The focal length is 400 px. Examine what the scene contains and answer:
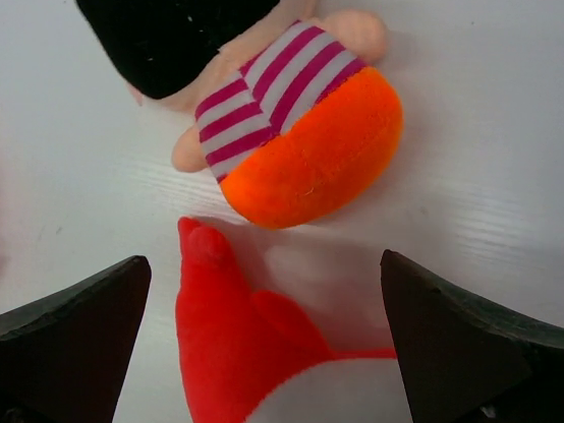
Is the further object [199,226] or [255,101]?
[199,226]

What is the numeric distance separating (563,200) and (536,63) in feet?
0.224

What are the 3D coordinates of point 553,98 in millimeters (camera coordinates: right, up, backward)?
(131, 55, -194)

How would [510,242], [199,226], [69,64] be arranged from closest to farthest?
1. [510,242]
2. [199,226]
3. [69,64]

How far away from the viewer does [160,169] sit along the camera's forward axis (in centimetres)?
25.7

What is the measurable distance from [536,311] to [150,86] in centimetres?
21.7

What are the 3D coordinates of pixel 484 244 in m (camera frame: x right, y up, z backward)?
(0.102, -0.017, -0.203)

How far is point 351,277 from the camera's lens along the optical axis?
0.223 metres

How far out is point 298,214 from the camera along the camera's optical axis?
0.184 metres

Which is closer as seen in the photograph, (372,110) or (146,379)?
(372,110)

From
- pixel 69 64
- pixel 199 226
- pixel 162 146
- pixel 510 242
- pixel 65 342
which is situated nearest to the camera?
pixel 65 342

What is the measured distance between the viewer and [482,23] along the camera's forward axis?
202 millimetres

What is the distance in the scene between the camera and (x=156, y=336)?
261 millimetres

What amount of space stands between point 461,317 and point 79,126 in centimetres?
27.3

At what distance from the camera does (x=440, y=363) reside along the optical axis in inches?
3.76

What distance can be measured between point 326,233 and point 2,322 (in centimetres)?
16.6

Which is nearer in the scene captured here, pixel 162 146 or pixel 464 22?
pixel 464 22

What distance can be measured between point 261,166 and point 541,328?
120 millimetres

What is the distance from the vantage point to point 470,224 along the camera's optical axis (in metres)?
0.205

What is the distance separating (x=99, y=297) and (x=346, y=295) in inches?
5.75

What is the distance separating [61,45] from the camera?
10.96 inches

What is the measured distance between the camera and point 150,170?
0.260m

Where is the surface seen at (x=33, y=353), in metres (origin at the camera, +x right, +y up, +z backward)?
(-0.050, -0.028, -0.079)
